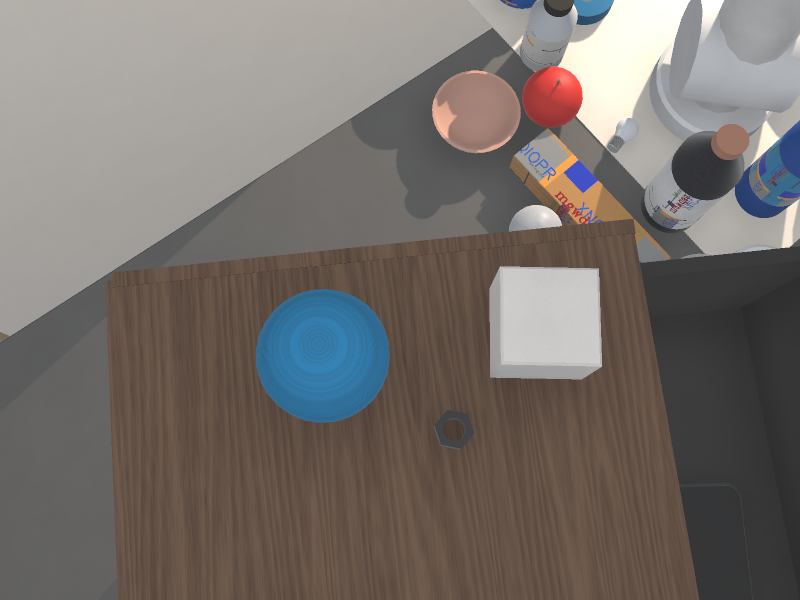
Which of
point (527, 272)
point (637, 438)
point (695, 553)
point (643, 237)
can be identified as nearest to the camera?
point (527, 272)

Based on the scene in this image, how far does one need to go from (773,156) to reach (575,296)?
601 millimetres

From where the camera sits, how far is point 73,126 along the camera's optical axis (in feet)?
4.034

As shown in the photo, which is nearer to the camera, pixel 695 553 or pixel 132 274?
pixel 132 274

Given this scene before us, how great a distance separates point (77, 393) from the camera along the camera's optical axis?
923mm

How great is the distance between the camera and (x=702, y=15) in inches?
34.28

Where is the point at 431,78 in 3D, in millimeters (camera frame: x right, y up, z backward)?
(36, 252, -1008)

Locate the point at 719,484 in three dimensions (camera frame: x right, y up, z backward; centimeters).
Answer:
(20.2, -11.7, -56.1)

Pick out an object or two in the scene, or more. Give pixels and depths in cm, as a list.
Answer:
- bowl (476, 111): 99.5 cm

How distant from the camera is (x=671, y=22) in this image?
1026 mm

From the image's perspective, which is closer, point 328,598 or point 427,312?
point 328,598

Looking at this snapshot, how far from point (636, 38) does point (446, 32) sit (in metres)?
0.764

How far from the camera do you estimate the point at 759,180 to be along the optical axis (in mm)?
919

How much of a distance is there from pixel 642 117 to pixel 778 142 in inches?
6.53

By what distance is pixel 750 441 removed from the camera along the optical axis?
57.4 centimetres

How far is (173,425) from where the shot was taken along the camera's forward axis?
0.407m

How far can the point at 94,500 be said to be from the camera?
35.40 inches

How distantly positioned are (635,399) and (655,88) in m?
0.656
